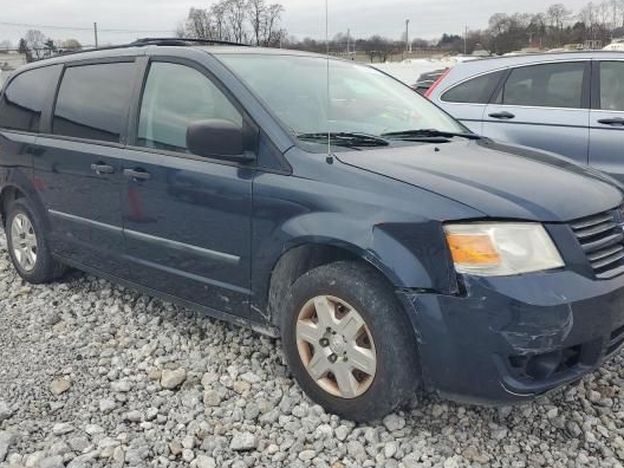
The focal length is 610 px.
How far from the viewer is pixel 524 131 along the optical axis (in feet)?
19.2

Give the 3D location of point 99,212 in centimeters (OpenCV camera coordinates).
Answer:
(-132, -14, 376)

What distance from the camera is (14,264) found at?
4.73 metres

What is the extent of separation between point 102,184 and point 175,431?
1668 mm

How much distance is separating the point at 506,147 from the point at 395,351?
1.58 meters

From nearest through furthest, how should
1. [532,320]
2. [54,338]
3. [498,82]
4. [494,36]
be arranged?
[532,320] → [54,338] → [498,82] → [494,36]

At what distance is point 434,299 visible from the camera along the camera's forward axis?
241 cm

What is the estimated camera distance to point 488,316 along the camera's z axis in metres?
2.33

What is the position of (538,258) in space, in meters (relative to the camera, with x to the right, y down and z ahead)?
(0.88, 0.09, 2.40)

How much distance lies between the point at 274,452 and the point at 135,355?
1.23 m

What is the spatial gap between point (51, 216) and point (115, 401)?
174 cm

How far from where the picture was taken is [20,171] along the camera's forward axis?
439 cm

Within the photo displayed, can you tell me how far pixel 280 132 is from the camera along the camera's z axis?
9.68 feet

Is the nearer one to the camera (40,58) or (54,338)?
(54,338)

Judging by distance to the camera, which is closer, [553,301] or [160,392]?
[553,301]

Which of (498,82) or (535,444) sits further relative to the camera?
(498,82)

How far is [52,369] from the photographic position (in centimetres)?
331

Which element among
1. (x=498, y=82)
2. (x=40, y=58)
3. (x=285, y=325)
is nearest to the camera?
(x=285, y=325)

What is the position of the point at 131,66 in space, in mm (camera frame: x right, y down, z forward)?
(-1097, -1017, 3684)

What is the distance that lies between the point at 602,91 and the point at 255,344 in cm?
410

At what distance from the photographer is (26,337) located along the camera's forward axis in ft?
12.2

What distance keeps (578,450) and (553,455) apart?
0.39 feet

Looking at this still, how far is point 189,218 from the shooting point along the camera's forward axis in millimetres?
3225
